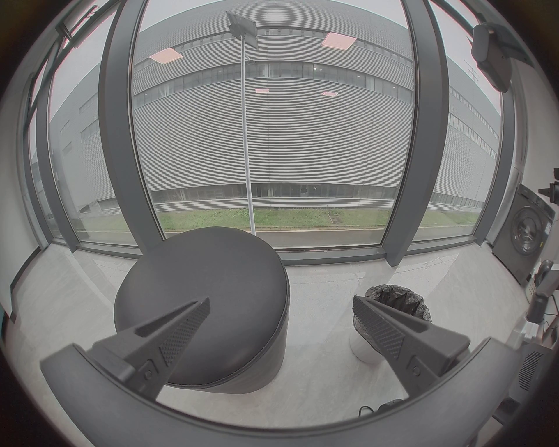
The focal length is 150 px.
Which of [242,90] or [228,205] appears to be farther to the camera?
[228,205]

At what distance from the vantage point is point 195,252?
0.819 feet

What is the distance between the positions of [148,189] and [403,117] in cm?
130.8

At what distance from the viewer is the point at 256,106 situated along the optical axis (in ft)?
1.605

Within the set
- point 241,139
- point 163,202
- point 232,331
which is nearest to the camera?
point 232,331

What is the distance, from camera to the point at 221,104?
469 mm

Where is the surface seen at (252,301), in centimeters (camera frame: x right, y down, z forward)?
(-3.6, 10.1, 18.3)

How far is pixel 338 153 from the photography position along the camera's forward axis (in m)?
0.601

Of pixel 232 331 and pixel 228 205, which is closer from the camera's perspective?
pixel 232 331

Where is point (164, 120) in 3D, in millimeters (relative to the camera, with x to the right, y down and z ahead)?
(-496, -444, 464)

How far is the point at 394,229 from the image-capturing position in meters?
0.741

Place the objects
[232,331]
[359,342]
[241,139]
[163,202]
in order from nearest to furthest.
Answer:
[232,331], [359,342], [241,139], [163,202]

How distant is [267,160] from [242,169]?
113 millimetres

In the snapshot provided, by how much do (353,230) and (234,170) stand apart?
700 mm

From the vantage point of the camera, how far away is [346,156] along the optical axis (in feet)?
1.989

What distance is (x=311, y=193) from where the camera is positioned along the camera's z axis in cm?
69.5

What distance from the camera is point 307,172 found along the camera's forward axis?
64.1 cm

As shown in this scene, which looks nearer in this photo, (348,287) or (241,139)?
(241,139)

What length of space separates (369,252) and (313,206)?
46.3 centimetres

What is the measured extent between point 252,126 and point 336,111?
1.144 ft

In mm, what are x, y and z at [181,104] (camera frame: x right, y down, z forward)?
(-404, -490, 444)

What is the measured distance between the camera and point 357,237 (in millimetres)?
845

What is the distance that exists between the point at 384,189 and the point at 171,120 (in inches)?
42.04
